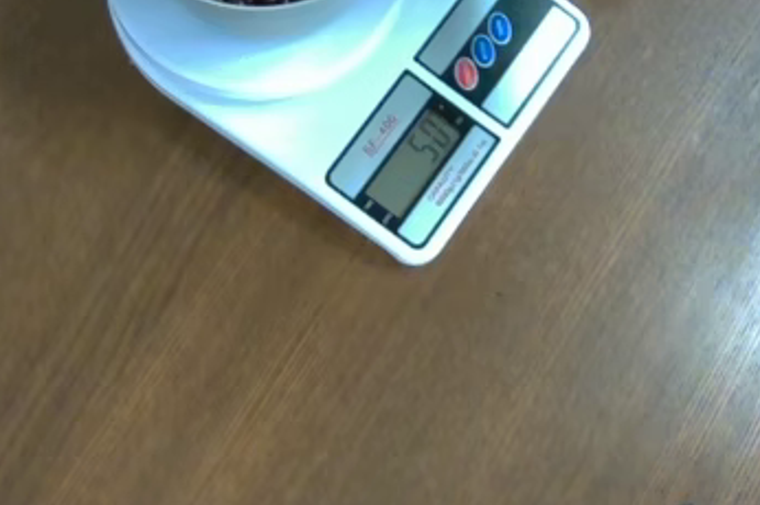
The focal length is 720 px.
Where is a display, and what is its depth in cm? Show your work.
Position in the image: (427, 148)
Edge pixels: (383, 205), (447, 119)
Apparent span = √((447 − 383)² + (205 − 119)²) = 107 px
Physical span ≈ 5.2 cm
Depth = focal length × physical span ÷ apparent span = 720 × 5.2 ÷ 107 = 35.0 cm
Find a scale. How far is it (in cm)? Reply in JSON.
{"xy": [383, 104], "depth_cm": 33.1}
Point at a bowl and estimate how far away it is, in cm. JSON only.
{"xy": [286, 18], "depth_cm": 28.8}
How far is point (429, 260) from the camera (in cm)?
32.5
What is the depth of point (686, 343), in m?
0.331
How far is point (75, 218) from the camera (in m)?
0.345
